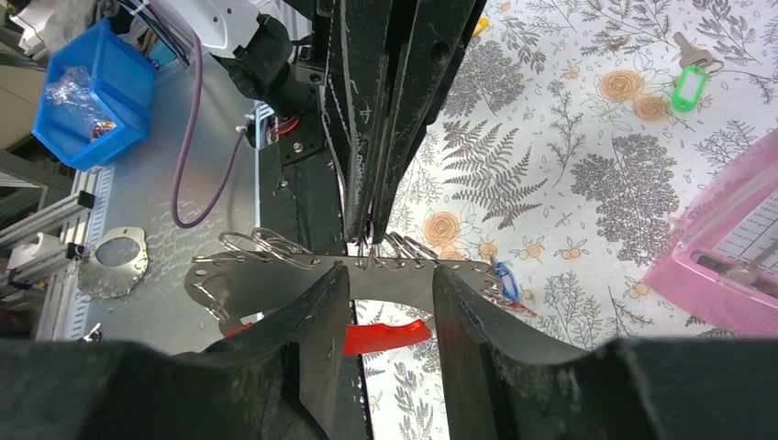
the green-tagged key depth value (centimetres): 37.5
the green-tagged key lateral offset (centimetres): right 28.8
